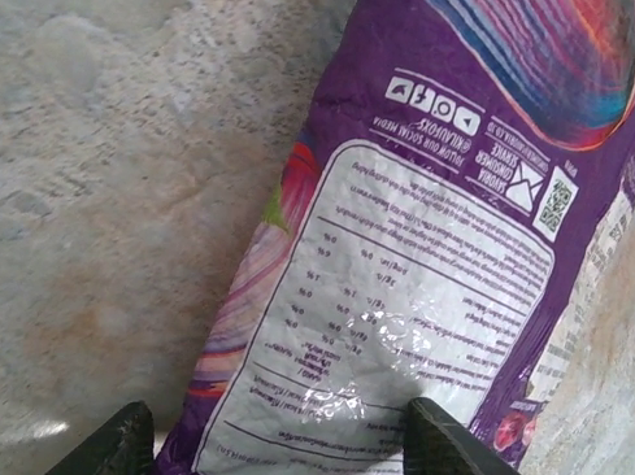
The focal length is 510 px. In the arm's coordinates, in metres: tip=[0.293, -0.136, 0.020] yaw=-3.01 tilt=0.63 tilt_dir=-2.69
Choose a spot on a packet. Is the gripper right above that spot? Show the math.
Packet: at (470, 164)
Spot straight below the gripper: (278, 426)
Gap right in the image ≈ 0.028 m
Gap up in the image ≈ 0.048 m
Image right, in the arm's axes = (cos(yaw), sin(yaw)) = (cos(-3.01), sin(-3.01)) = (-0.991, -0.131)
Image up, in the arm's axes = (-sin(yaw), cos(yaw)) = (0.131, -0.991)
Move = gap right * image right + gap up * image up = 0.028 * (-0.991, -0.131) + 0.048 * (0.131, -0.991) = (-0.021, -0.051) m
Goal = tip + move = (0.293, -0.136) + (-0.021, -0.051) = (0.272, -0.187) m
Length of the move = sqrt((-0.021)^2 + (-0.051)^2) = 0.055 m
Lined up (within 0.02 m)? 0.055 >= 0.02, so no
